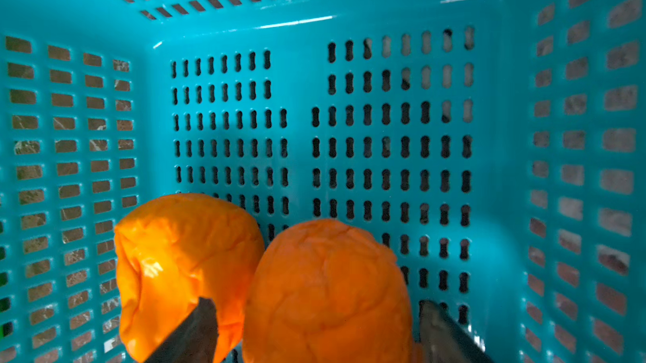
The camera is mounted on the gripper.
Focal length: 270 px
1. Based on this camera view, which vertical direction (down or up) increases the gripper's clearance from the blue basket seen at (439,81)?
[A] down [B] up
A
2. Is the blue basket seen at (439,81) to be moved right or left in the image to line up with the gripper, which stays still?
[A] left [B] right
A
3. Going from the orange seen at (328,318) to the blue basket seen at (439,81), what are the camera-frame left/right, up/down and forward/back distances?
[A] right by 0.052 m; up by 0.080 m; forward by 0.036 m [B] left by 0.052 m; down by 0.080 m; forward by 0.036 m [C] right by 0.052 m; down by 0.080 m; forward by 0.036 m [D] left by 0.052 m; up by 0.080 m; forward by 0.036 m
A
